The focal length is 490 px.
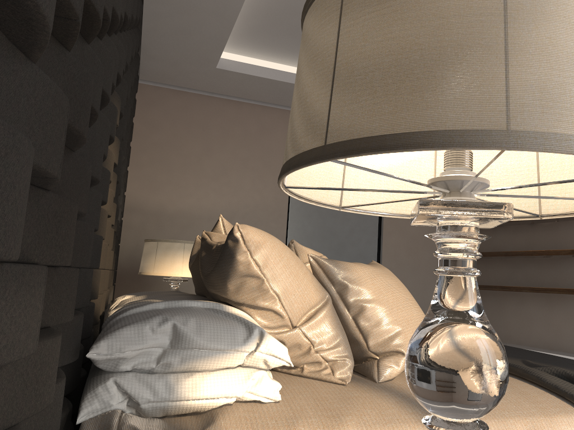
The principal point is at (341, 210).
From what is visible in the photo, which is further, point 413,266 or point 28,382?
point 413,266

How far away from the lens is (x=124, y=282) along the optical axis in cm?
400

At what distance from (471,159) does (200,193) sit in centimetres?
394

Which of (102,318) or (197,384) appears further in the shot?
(102,318)

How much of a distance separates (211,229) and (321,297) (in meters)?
2.99

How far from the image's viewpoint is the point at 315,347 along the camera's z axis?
1431 millimetres

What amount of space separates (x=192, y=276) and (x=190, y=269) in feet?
0.14

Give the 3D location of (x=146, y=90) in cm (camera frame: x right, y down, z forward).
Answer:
(-168, -103, 424)

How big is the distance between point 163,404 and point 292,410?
0.96 ft

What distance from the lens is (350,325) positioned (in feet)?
5.10

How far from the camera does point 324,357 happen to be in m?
1.42

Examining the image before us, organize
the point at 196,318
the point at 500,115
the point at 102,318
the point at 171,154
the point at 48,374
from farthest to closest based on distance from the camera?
1. the point at 171,154
2. the point at 102,318
3. the point at 196,318
4. the point at 48,374
5. the point at 500,115

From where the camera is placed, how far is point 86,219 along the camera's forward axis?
3.94 feet

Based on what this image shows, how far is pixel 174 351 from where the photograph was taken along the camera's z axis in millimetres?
1129

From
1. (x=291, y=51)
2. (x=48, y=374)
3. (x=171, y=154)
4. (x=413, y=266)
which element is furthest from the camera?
(x=413, y=266)

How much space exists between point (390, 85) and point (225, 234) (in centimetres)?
152

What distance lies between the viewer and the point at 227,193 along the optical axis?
4.40m

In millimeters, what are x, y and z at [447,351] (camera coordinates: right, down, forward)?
(120, 161, 559)

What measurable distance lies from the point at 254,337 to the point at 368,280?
1.69 feet

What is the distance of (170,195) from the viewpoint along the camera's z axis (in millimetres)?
4218

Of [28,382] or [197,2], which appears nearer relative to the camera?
[28,382]

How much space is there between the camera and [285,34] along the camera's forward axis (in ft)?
11.9

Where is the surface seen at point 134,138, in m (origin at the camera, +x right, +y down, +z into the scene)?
(-1.75, -0.60, 4.16)
